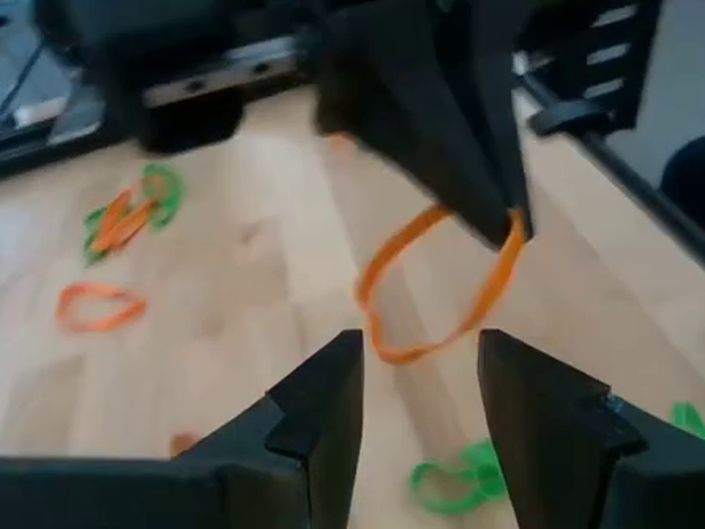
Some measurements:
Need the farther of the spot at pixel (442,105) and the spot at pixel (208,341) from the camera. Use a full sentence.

Checking the spot at pixel (442,105) against the spot at pixel (208,341), the farther from the camera turns out to be the spot at pixel (208,341).

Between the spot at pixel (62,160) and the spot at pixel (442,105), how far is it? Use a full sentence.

A straight line from the spot at pixel (442,105) to the spot at pixel (62,160) would be 51.4 cm long.

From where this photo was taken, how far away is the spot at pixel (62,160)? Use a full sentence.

In this image, the depth of the spot at pixel (62,160) is roughly 54.0 cm.

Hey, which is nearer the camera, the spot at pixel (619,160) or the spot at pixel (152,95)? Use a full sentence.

For the spot at pixel (619,160) versus the spot at pixel (152,95), closer to the camera is the spot at pixel (152,95).

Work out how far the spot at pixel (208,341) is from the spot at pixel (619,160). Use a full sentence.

Between the spot at pixel (208,341) and the spot at pixel (619,160), the distance is 30.5 cm.

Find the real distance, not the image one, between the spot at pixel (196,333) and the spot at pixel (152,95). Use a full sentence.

Going straight from the spot at pixel (196,333) to the spot at pixel (152,95) covers 20.8 cm.

